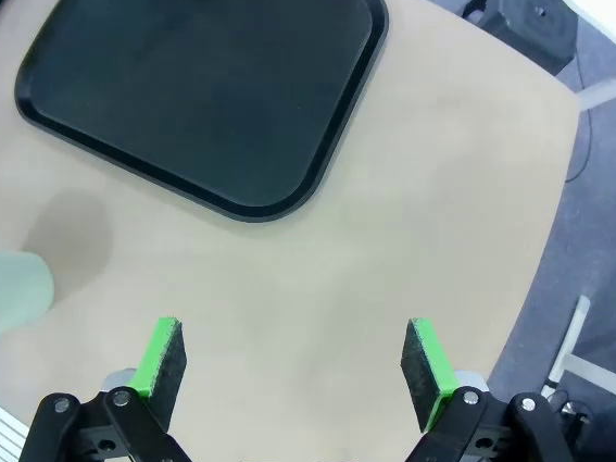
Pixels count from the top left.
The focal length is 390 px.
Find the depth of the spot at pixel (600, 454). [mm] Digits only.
1129
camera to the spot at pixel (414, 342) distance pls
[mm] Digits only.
124
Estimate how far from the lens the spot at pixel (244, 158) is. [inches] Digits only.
13.3
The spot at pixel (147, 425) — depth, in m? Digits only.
0.079
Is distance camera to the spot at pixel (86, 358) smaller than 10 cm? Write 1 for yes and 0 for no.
0
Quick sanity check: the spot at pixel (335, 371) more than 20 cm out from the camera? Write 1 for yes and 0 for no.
1
